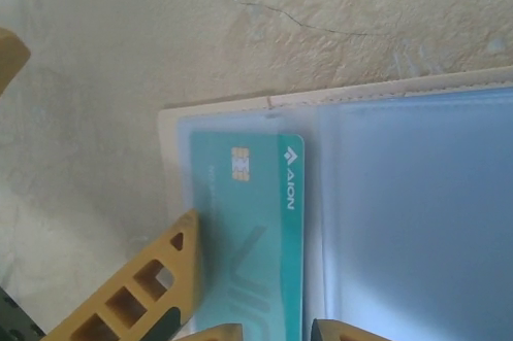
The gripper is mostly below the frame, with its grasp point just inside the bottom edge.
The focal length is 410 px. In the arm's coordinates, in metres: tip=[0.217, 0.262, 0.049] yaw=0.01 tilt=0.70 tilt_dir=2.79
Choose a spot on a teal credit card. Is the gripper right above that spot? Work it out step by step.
Teal credit card: pixel (249, 258)
Where the gripper would land: (353, 286)
Error right in the image ≈ -0.038 m
Error up in the image ≈ 0.000 m
Image right, in the arm's axes = (cos(yaw), sin(yaw)) = (cos(0.01), sin(0.01)) = (1.000, 0.010)
Image up, in the arm's axes = (-sin(yaw), cos(yaw)) = (-0.010, 1.000)
Move = error right · image right + error up · image up = -0.038 · (1.000, 0.010) + 0.000 · (-0.010, 1.000) = (-0.038, 0.000) m
New position = tip + move = (0.217, 0.262) + (-0.038, 0.000) = (0.179, 0.262) m
Distance to move = √((-0.038)² + 0.000²) = 0.038 m
Lined up (within 0.02 m)? 0.038 ≥ 0.02, so no
